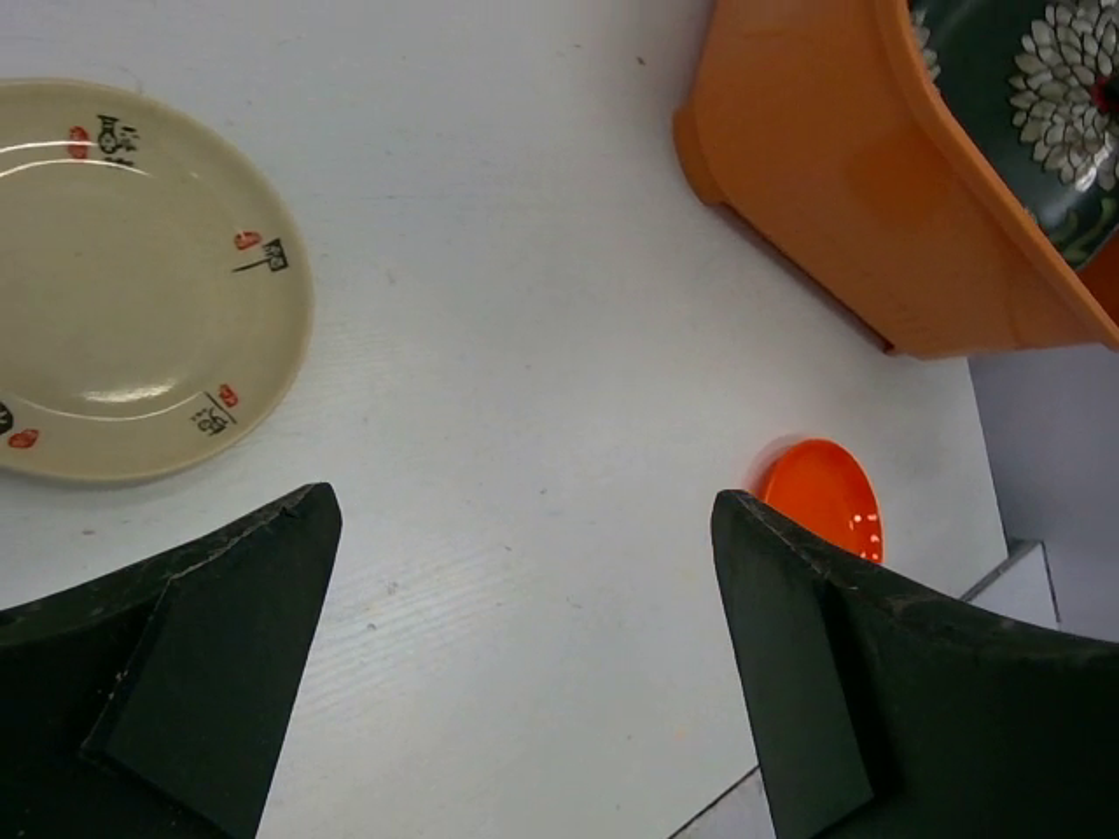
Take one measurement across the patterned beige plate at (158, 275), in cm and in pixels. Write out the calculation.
Physical size: about 14.8 cm
Opposite edges: (156, 104), (156, 474)
Size in the image = 474 - 104 = 370 px
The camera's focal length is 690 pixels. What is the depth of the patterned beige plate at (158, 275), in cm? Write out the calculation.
Distance = focal length * physical size / size in the image = 690 * 14.8 / 370 = 27.6 cm
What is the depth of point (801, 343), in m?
0.53
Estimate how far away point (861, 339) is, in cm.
58.2
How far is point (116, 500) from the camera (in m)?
0.26
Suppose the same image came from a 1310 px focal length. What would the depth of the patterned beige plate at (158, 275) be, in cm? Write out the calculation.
Distance = focal length * physical size / size in the image = 1310 * 14.8 / 370 = 52.4 cm
